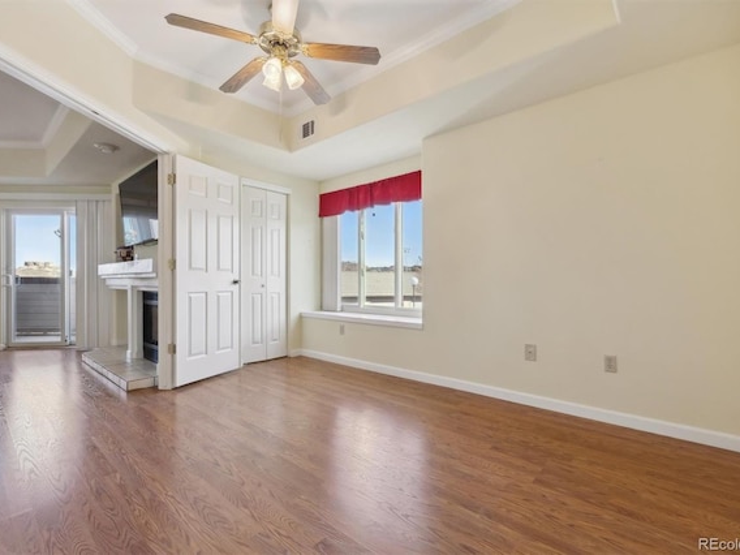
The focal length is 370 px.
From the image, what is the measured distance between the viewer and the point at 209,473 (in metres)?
1.86

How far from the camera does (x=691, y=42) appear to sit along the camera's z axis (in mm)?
2132

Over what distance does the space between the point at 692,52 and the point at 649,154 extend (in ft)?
1.93

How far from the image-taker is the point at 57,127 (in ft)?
14.2

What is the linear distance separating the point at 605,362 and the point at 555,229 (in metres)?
1.00

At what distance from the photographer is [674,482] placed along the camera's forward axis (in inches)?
71.1

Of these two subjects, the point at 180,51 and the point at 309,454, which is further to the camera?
the point at 180,51

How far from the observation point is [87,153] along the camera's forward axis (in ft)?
13.6

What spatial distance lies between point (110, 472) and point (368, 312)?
308 centimetres

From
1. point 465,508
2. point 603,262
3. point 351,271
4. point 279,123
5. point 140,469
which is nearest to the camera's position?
point 465,508

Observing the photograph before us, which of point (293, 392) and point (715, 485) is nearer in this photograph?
point (715, 485)

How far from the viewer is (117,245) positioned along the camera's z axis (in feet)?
17.0

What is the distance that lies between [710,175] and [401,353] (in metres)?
2.68

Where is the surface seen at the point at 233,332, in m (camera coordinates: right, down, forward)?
(-1.45, 0.59, 3.91)

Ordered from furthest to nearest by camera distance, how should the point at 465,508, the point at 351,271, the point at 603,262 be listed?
1. the point at 351,271
2. the point at 603,262
3. the point at 465,508

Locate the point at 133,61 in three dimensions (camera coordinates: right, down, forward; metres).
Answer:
(-1.83, -1.66, 2.83)

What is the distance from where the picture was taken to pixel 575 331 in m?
2.71

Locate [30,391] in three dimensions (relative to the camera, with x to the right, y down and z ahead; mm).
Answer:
(-2967, 996, 3197)

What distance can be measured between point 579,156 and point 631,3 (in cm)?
100

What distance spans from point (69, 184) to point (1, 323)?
222 cm

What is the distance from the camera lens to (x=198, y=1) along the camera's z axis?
229 centimetres

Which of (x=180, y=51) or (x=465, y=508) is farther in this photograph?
(x=180, y=51)

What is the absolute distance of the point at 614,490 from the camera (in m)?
1.73
